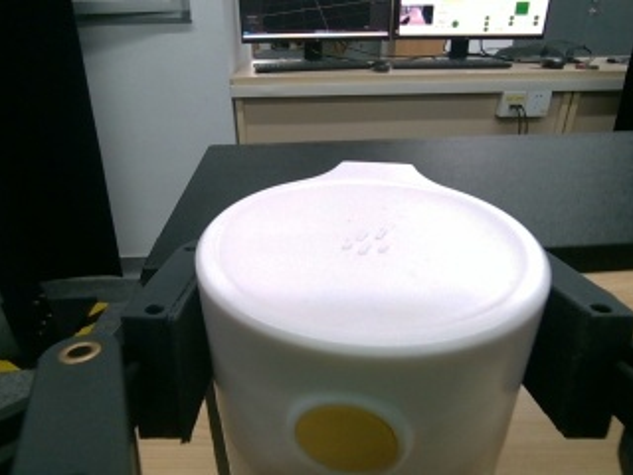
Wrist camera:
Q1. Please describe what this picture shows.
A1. A black gripper holds a white, rounded container with a yellow circle on its side, in front of a dark surface and a desk with two computer monitors.

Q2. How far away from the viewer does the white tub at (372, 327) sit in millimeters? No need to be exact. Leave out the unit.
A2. 60

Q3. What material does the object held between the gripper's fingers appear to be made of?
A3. White plastic

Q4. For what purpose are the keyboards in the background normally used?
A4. Typing input into a computer

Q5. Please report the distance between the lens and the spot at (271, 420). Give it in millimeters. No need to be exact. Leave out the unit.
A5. 68

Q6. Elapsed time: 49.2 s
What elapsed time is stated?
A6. 49.2 s

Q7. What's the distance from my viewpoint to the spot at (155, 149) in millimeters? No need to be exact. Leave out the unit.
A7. 1426

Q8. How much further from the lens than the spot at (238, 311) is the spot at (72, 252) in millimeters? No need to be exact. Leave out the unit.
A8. 1298

